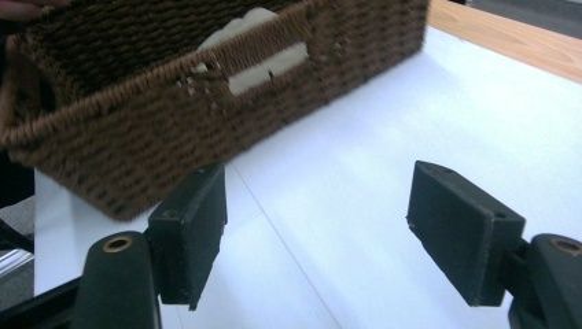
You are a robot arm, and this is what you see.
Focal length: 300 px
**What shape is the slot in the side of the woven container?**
A long, narrow rectangle

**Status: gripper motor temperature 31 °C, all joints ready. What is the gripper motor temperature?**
The gripper motor temperature is 31 °C.

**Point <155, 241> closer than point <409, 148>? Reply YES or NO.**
YES.

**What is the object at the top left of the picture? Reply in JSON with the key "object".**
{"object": "wicker basket"}

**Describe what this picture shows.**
A brown wicker basket with something pale inside sits on a white surface, with two black gripper fingers in the foreground.

